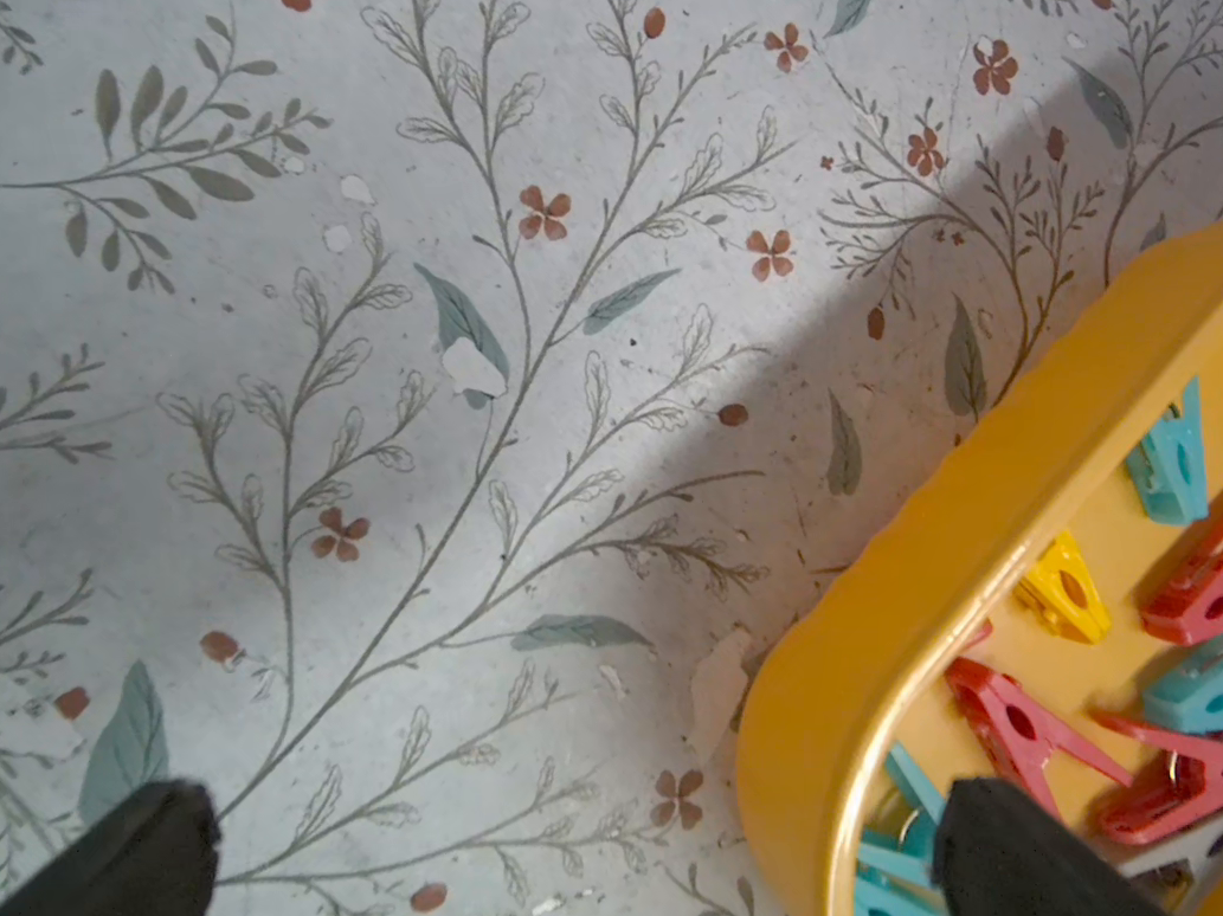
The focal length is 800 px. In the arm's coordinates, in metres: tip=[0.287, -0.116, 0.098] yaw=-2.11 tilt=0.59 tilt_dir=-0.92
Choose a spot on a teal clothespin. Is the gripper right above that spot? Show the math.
Teal clothespin: at (1201, 697)
Where the gripper would land: (517, 629)
Offset right in the picture: about 0.189 m
Offset up in the picture: about -0.026 m
Picture right, in the arm's axes = (cos(yaw), sin(yaw)) = (cos(-2.11), sin(-2.11)) = (-0.513, -0.858)
Picture up, in the arm's axes = (-sin(yaw), cos(yaw)) = (0.858, -0.513)
Move = offset right * picture right + offset up * picture up = 0.189 * (-0.513, -0.858) + (-0.026) * (0.858, -0.513) = (-0.119, -0.149) m
Goal = tip + move = (0.287, -0.116) + (-0.119, -0.149) = (0.168, -0.265) m
Distance to move = sqrt((-0.119)^2 + (-0.149)^2) = 0.191 m
Lined up (within 0.02 m)? 0.191 >= 0.02, so no
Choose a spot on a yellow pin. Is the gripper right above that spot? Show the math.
Yellow pin: at (1059, 594)
Where the gripper would land: (517, 629)
Offset right in the picture: about 0.144 m
Offset up in the picture: about 0.002 m
Picture right, in the arm's axes = (cos(yaw), sin(yaw)) = (cos(-2.11), sin(-2.11)) = (-0.513, -0.858)
Picture up, in the arm's axes = (-sin(yaw), cos(yaw)) = (0.858, -0.513)
Move = offset right * picture right + offset up * picture up = 0.144 * (-0.513, -0.858) + 0.002 * (0.858, -0.513) = (-0.072, -0.125) m
Goal = tip + move = (0.287, -0.116) + (-0.072, -0.125) = (0.215, -0.241) m
Distance to move = sqrt((-0.072)^2 + (-0.125)^2) = 0.144 m
Lined up (within 0.02 m)? 0.144 >= 0.02, so no
